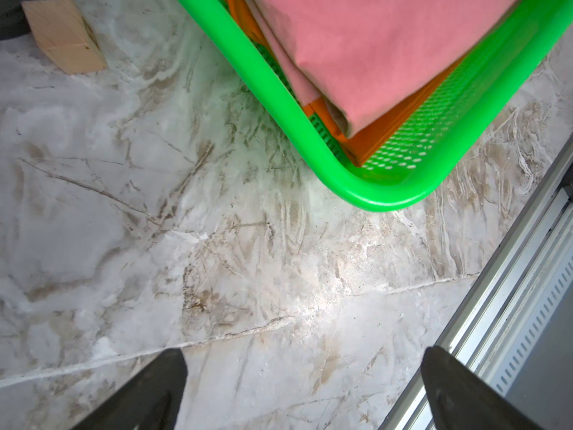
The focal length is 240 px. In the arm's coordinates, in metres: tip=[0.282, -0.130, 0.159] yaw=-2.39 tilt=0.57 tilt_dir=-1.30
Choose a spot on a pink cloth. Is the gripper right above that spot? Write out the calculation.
Pink cloth: at (364, 48)
Spot straight below the gripper: (264, 280)
Gap right in the picture ≈ 0.061 m
Gap up in the picture ≈ 0.170 m
Picture right, in the arm's axes = (cos(yaw), sin(yaw)) = (cos(-2.39), sin(-2.39)) = (-0.731, -0.683)
Picture up, in the arm's axes = (-sin(yaw), cos(yaw)) = (0.683, -0.731)
Move = gap right * picture right + gap up * picture up = 0.061 * (-0.731, -0.683) + 0.170 * (0.683, -0.731) = (0.072, -0.166) m
New position = tip + move = (0.282, -0.130) + (0.072, -0.166) = (0.354, -0.296) m
Distance to move = sqrt(0.072^2 + (-0.166)^2) = 0.181 m
Lined up (within 0.02 m)? 0.181 >= 0.02, so no
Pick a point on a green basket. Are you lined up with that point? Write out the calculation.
Green basket: at (407, 169)
Spot straight below the gripper: (264, 280)
Gap right in the picture ≈ 0.086 m
Gap up in the picture ≈ 0.086 m
Picture right, in the arm's axes = (cos(yaw), sin(yaw)) = (cos(-2.39), sin(-2.39)) = (-0.731, -0.683)
Picture up, in the arm's axes = (-sin(yaw), cos(yaw)) = (0.683, -0.731)
Move = gap right * picture right + gap up * picture up = 0.086 * (-0.731, -0.683) + 0.086 * (0.683, -0.731) = (-0.004, -0.122) m
New position = tip + move = (0.282, -0.130) + (-0.004, -0.122) = (0.278, -0.252) m
Distance to move = sqrt((-0.004)^2 + (-0.122)^2) = 0.122 m
Lined up (within 0.02 m)? 0.122 >= 0.02, so no
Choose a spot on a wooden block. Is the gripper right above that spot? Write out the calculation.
Wooden block: at (60, 29)
Spot straight below the gripper: (264, 280)
Gap right in the picture ≈ -0.142 m
Gap up in the picture ≈ 0.176 m
Picture right, in the arm's axes = (cos(yaw), sin(yaw)) = (cos(-2.39), sin(-2.39)) = (-0.731, -0.683)
Picture up, in the arm's axes = (-sin(yaw), cos(yaw)) = (0.683, -0.731)
Move = gap right * picture right + gap up * picture up = -0.142 * (-0.731, -0.683) + 0.176 * (0.683, -0.731) = (0.224, -0.032) m
New position = tip + move = (0.282, -0.130) + (0.224, -0.032) = (0.506, -0.162) m
Distance to move = sqrt(0.224^2 + (-0.032)^2) = 0.226 m
Lined up (within 0.02 m)? 0.226 >= 0.02, so no
